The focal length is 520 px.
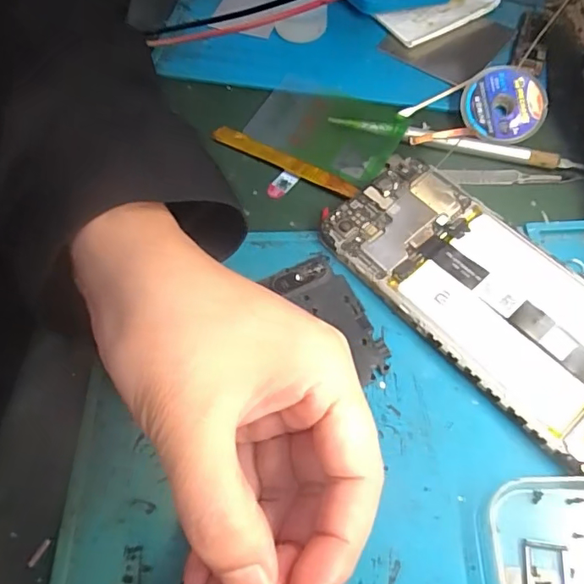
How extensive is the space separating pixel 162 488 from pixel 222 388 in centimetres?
8.2

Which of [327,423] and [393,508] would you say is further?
[393,508]

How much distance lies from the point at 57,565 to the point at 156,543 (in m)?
0.037

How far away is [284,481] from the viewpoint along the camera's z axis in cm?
19.7

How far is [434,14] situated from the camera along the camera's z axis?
0.331m

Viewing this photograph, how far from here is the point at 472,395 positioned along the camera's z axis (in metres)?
0.225

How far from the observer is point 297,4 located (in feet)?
0.916

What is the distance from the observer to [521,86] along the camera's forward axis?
0.931 feet

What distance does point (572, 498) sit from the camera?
201 millimetres

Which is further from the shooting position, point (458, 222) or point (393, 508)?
point (458, 222)

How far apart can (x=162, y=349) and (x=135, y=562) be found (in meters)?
0.100

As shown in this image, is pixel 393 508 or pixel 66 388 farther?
pixel 66 388

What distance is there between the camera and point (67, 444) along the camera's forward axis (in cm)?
22.7

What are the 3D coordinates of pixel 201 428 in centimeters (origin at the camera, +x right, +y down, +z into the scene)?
(-2.6, 3.9, 15.3)

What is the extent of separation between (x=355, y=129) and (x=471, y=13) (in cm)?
12.5

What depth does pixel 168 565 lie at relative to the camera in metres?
0.204

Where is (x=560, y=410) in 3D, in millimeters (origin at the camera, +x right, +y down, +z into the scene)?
(108, 47, 209)

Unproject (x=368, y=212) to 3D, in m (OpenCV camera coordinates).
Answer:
(0.040, -0.041, 0.262)

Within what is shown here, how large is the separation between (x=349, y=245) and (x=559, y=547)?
149 mm

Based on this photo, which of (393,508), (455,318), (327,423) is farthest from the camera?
(455,318)

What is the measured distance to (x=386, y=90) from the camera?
1.021 ft

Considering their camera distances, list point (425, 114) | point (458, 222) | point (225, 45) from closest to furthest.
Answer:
point (458, 222) → point (425, 114) → point (225, 45)

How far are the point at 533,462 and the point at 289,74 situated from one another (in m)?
0.255
